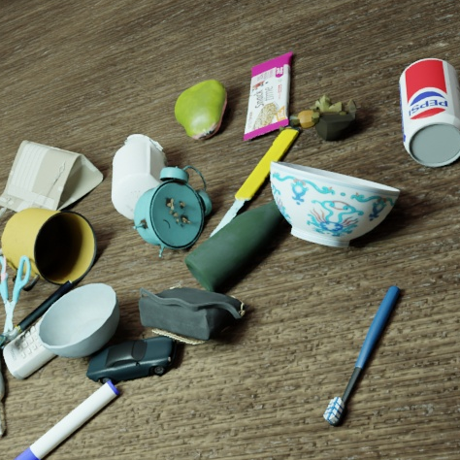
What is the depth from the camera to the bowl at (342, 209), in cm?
99.0
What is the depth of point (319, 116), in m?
1.121
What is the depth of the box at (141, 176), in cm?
126.8
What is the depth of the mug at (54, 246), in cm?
122.2
